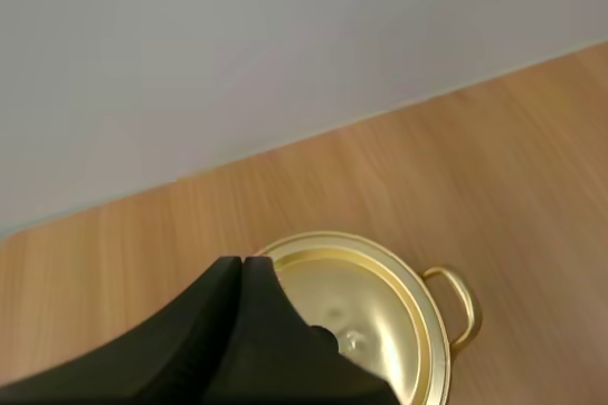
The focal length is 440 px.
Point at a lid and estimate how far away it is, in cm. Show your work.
Pixel: (347, 286)
Edge pixels: (297, 235), (449, 384)
Span in pixels = √((449 − 297)² + (384 − 235)²) = 213 px
Real span ≈ 14.5 cm
Distance from the camera = focal length × real span ÷ span in pixels = 440 × 14.5 ÷ 213 = 30.0 cm
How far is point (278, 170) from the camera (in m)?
0.466
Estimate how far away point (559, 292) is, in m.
0.355
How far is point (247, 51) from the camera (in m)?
0.344
